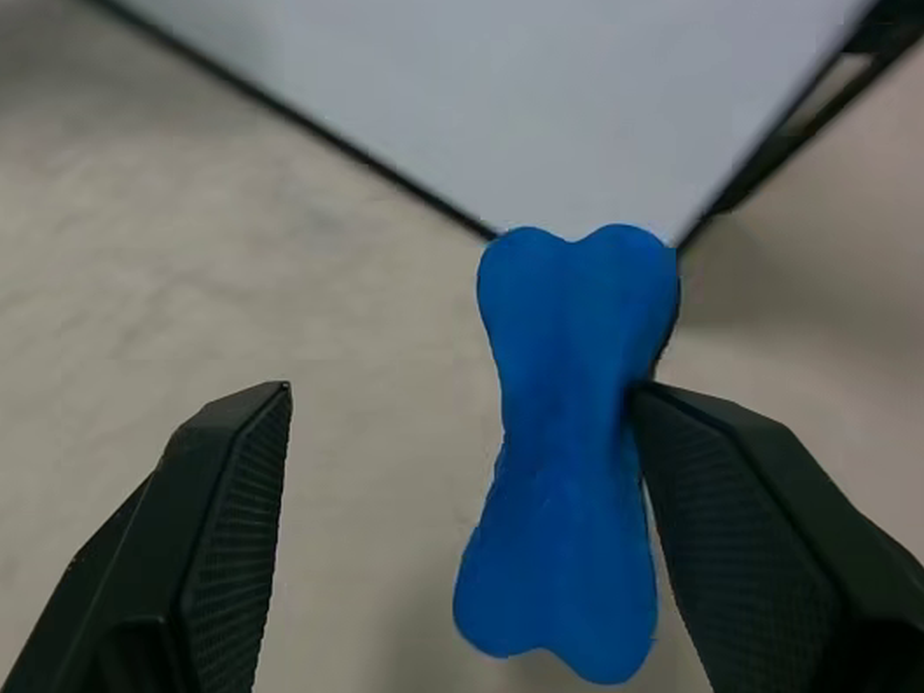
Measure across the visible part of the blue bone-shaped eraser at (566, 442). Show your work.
Actual span ≈ 6.5 cm
Endpoints: (551, 651), (582, 240)
Span in pixels = √((582 − 551)² + (651 − 240)²) = 412 px
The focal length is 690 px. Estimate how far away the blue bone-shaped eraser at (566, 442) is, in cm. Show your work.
Depth = focal length × actual span / span in pixels = 690 × 6.5 / 412 = 10.9 cm
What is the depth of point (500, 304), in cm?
11.1
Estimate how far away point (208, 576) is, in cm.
6.5
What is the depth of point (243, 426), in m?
0.080
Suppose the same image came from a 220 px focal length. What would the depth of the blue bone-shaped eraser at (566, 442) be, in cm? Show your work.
Depth = focal length × actual span / span in pixels = 220 × 6.5 / 412 = 3.5 cm
